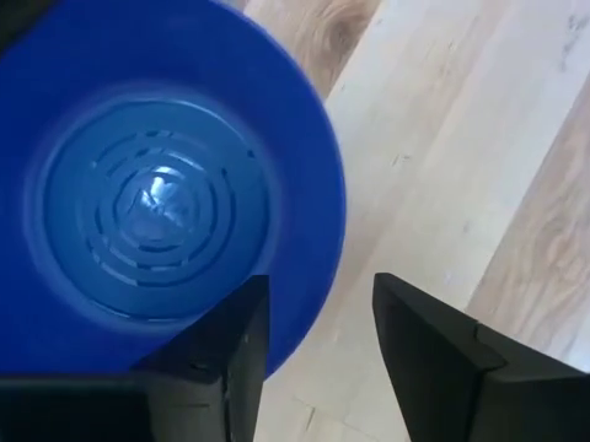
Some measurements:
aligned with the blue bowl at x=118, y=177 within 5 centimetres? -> No
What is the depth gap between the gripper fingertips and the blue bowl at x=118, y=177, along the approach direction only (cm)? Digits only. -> 4.7
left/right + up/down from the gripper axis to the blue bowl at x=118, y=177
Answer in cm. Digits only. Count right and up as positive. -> (-7.3, 2.2)
